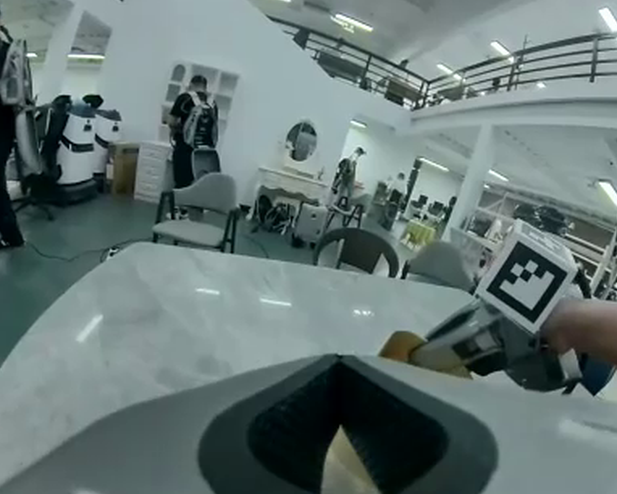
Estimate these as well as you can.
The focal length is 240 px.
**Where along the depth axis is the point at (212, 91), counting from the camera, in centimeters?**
~273.9cm.

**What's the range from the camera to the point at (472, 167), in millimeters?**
~2925mm.

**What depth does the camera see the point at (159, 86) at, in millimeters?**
~2618mm.

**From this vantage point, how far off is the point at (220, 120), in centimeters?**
~288.4cm.

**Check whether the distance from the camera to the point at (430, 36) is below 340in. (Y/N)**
Y.

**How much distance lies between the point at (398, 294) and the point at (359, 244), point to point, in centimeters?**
~92.6cm.

